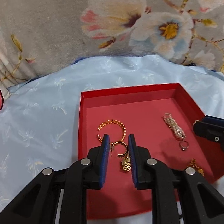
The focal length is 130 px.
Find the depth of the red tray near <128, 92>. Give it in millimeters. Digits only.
286
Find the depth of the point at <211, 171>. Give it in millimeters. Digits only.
170
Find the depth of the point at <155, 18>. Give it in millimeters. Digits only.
271
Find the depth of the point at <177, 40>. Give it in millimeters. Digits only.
329
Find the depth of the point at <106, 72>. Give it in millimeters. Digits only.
366
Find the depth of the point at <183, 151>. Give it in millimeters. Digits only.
210
